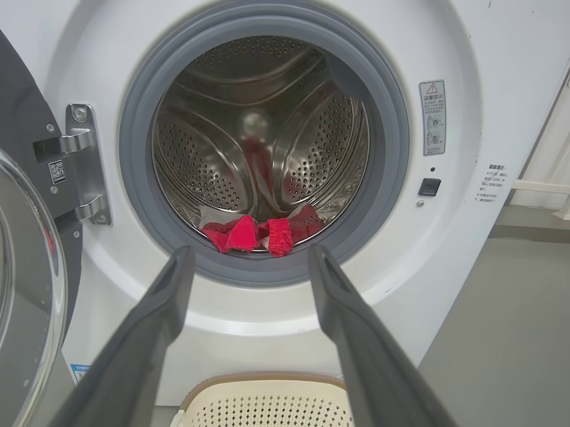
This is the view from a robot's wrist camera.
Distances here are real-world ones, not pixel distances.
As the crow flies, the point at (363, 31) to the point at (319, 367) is 45.7 centimetres.
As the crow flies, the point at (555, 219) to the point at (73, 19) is 189.3 centimetres.
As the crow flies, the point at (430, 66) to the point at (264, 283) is 31.3 centimetres.
